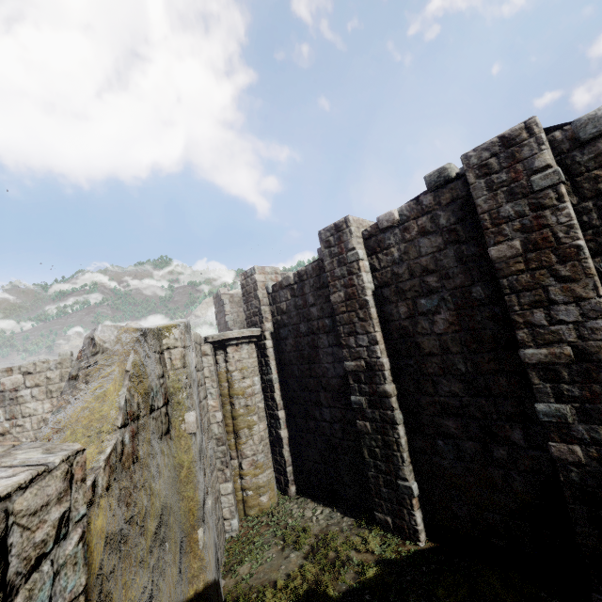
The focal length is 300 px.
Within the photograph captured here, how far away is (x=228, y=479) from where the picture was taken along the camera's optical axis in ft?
30.9

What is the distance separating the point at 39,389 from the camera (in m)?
9.22

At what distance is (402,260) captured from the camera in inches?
303

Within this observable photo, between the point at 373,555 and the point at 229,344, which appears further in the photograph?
the point at 229,344

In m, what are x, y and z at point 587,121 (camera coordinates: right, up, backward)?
(4.84, 3.03, -5.09)

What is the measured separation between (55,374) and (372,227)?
10597 millimetres

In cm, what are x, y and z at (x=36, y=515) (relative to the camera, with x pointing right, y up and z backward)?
(-118, -95, -134)

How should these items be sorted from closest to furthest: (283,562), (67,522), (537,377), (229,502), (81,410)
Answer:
(67,522) < (81,410) < (537,377) < (283,562) < (229,502)

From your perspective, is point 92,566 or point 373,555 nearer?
point 92,566

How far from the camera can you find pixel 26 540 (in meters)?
1.27

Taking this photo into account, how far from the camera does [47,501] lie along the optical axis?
4.63 feet

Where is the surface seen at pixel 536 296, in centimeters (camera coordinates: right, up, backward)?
(420, 8, -537)

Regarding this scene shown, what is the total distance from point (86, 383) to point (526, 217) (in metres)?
7.23

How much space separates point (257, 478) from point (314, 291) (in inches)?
264

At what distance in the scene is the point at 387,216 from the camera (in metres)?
7.89

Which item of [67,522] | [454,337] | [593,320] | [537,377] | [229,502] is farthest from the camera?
[229,502]

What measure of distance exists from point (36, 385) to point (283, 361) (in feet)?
25.6

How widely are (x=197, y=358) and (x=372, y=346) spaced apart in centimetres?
495

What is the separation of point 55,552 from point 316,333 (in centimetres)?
879

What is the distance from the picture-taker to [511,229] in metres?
5.62

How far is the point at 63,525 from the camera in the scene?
151 cm

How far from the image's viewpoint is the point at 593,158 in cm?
508
